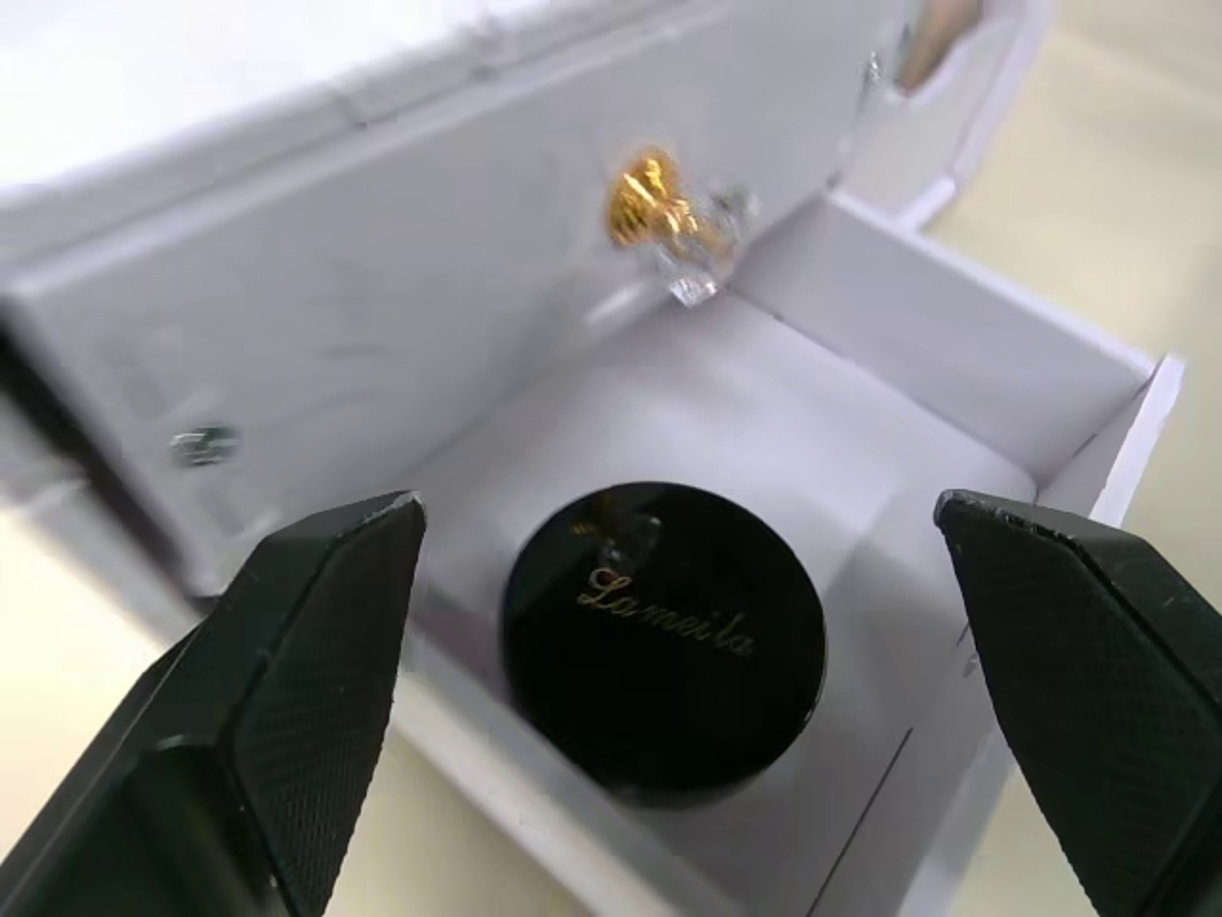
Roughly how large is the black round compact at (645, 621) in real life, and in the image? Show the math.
True span ≈ 4.2 cm
Endpoints: (547, 522), (780, 756)
Span in the image = sqrt((780 - 547)^2 + (756 - 522)^2) = 330 px
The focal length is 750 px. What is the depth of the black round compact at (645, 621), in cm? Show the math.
Distance from the camera = focal length * true span / span in the image = 750 * 4.2 / 330 = 9.5 cm
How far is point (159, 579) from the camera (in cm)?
8.7
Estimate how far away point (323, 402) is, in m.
0.088
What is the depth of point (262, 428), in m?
0.083
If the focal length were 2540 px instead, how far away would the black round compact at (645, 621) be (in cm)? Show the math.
Distance from the camera = focal length * true span / span in the image = 2540 * 4.2 / 330 = 32.3 cm
